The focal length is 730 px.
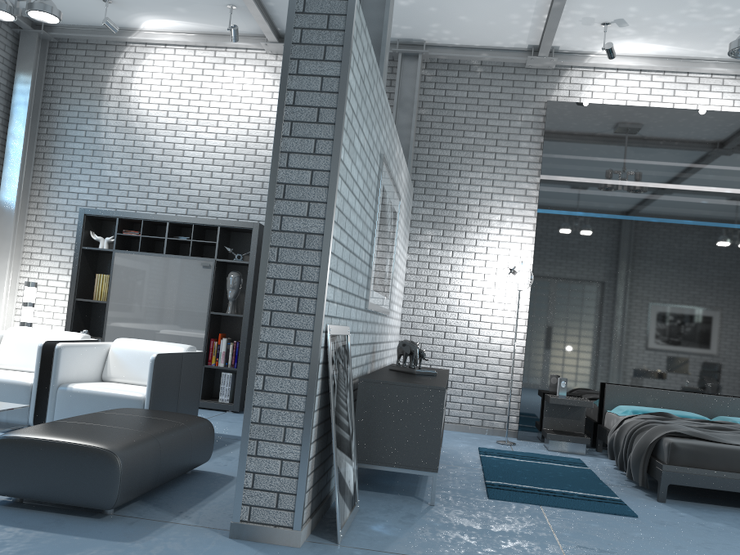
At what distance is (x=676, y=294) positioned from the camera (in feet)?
23.7

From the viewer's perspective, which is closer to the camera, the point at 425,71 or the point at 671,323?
the point at 671,323

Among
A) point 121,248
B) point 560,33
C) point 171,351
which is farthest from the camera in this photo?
point 121,248

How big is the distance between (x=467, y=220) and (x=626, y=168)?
5.52ft

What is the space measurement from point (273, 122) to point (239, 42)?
922 mm

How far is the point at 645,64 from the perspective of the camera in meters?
7.34

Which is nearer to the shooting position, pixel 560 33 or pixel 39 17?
pixel 39 17

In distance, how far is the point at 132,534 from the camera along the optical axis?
3.08 metres

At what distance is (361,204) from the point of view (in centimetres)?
410

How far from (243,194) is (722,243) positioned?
16.4ft

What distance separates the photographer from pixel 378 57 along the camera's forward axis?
15.8 feet

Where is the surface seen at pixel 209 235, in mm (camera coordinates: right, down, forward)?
(-1713, -445, 7762)

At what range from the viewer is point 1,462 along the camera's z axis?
130 inches

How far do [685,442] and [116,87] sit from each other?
22.5 ft

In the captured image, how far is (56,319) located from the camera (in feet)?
26.7

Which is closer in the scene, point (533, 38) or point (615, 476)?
point (615, 476)

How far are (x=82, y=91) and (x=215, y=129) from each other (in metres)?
1.65

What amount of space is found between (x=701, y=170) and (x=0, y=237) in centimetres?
741

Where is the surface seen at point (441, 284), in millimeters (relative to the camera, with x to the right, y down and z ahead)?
(751, 78, 7651)

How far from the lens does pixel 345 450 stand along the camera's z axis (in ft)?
11.7

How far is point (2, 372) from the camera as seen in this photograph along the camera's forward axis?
5.39 m

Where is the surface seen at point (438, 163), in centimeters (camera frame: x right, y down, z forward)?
(73, -121, 775)

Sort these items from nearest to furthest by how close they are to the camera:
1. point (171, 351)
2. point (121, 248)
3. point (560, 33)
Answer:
1. point (171, 351)
2. point (560, 33)
3. point (121, 248)
